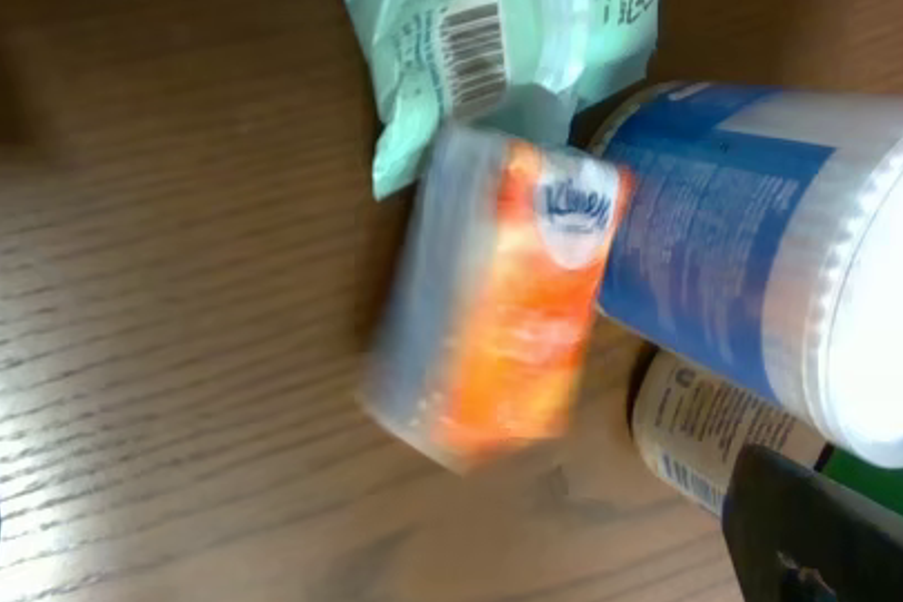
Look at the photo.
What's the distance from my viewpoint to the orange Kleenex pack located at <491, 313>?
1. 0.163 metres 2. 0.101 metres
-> 1. 0.163 metres
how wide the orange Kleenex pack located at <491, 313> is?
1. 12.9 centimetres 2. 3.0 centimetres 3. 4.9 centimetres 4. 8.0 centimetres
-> 3. 4.9 centimetres
